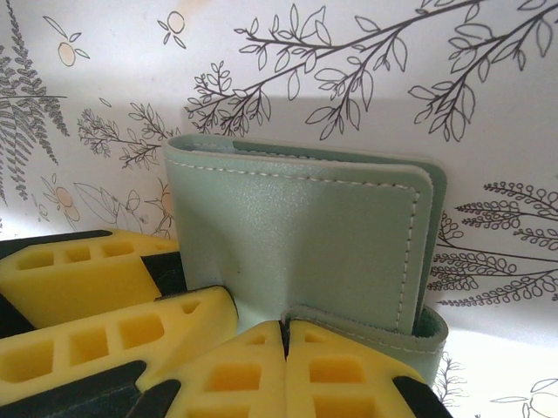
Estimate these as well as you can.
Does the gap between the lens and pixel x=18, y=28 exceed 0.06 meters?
yep
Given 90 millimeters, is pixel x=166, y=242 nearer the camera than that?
nope
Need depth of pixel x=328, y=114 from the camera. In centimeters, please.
Estimated at 8.6 centimeters.
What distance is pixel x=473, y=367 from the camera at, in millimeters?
That's 97 millimeters.
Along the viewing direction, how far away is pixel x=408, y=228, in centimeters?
Roughly 7.4 centimeters.
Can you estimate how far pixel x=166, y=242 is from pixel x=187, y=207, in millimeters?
Somewhere around 32 millimeters.
